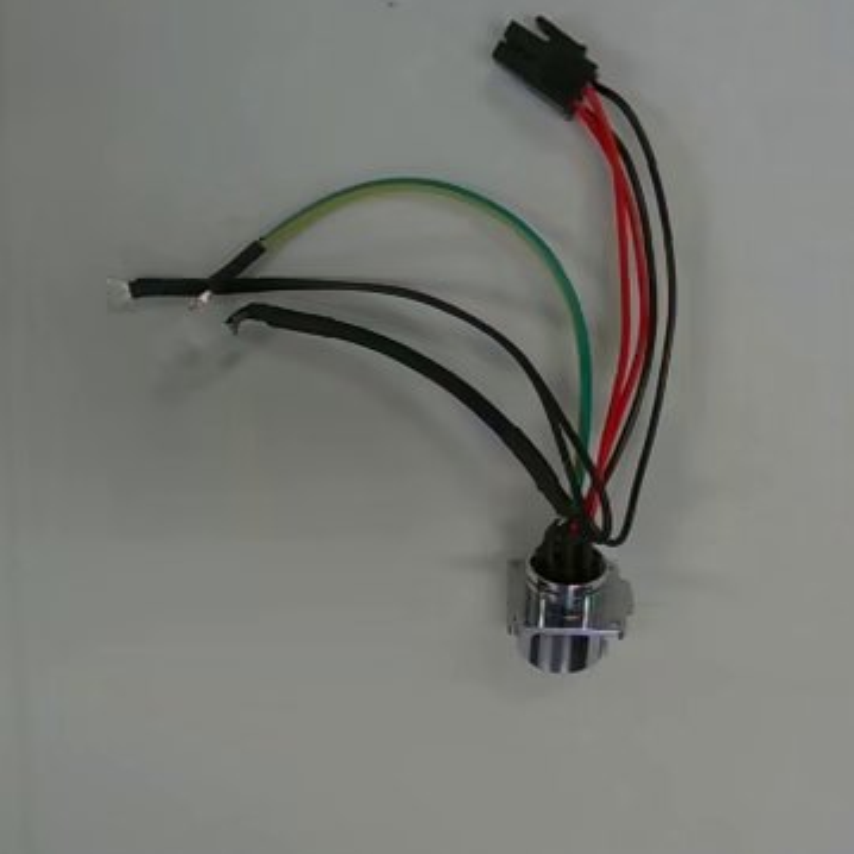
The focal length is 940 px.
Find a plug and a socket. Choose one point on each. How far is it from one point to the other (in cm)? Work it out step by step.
Plug: pixel (538, 58), depth: about 23.6 cm
Socket: pixel (569, 614), depth: about 24.9 cm
Difference across the image: about 14.3 cm
Depth difference = 24.9 - 23.6 = 1.3 cm
Distance = sqrt(difference across the image^2 + depth difference^2) = sqrt(14.3^2 + 1.3^2) = 14.4 cm
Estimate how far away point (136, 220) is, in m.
0.261
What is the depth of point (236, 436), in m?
0.271
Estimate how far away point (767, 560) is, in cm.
26.4
